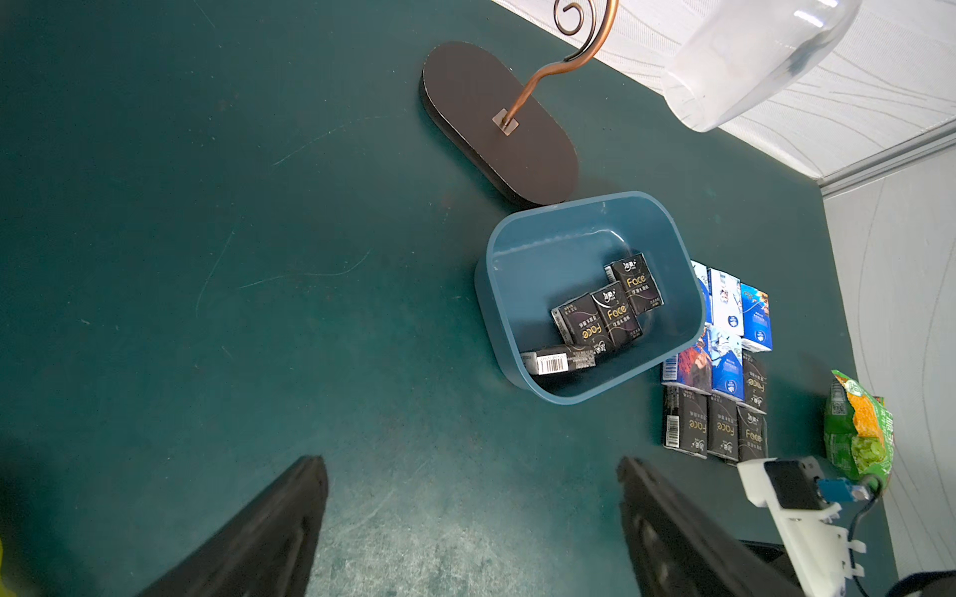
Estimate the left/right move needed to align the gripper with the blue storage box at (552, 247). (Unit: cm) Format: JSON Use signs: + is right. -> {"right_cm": 9.1}
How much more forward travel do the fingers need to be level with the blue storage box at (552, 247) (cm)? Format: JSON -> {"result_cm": 30.2}
